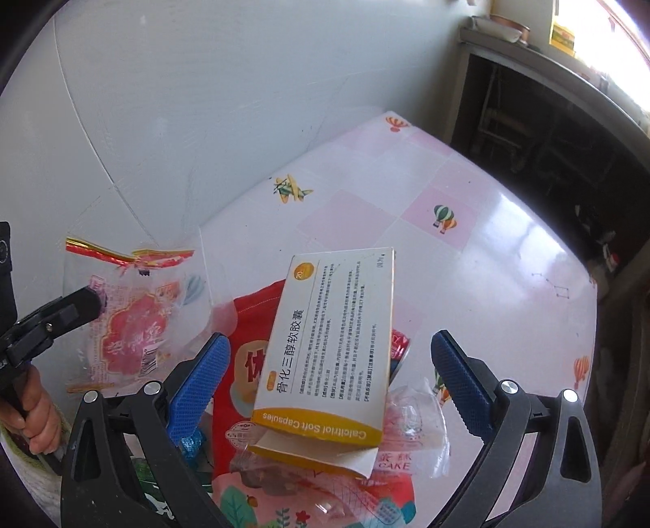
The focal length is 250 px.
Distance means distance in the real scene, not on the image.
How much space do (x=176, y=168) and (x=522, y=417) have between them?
39.9cm

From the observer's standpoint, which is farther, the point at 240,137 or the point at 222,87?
the point at 240,137

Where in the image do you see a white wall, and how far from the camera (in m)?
(203,81), 0.224 m

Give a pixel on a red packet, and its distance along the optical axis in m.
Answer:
[244,345], 0.178 m

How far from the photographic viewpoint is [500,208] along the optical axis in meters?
0.324

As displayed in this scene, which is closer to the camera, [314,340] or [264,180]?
[314,340]

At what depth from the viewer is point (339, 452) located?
9.2 centimetres

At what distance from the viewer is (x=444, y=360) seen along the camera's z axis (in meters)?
0.092

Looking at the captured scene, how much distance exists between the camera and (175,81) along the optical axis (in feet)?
0.646

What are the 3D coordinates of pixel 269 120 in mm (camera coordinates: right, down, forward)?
(-99, -233, 337)

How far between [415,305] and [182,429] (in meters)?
0.229

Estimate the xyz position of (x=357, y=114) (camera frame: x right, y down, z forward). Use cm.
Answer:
(5.4, -33.5, 47.2)

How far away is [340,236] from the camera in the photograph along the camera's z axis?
0.295 metres

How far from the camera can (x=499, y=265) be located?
266 millimetres

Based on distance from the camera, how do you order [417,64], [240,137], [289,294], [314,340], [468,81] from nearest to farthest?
[314,340], [289,294], [240,137], [417,64], [468,81]

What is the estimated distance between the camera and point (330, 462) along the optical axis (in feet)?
0.291

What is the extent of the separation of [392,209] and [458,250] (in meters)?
0.101

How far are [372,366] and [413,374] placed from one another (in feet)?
0.401

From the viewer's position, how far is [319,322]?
131 mm

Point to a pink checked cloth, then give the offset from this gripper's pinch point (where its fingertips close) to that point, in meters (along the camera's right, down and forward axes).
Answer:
(446, 195), offset (0.170, -0.144, 0.207)
